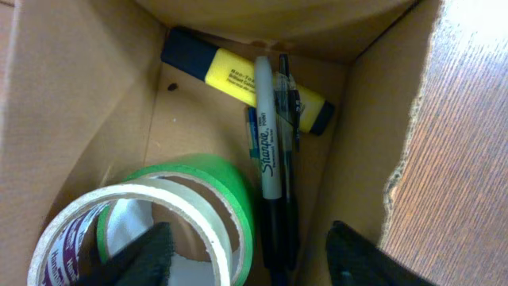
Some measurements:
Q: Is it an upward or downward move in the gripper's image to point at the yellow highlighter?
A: Up
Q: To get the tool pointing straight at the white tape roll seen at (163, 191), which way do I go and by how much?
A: 0.039 m left / 0.004 m up
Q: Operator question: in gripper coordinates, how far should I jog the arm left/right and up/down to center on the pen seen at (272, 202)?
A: 0.012 m right / 0.031 m down
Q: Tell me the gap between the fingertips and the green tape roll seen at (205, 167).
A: 0.060 m
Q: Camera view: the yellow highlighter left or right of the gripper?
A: Left
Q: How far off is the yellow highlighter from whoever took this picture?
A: 0.175 m
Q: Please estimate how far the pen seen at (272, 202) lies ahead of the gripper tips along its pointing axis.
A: 0.058 m
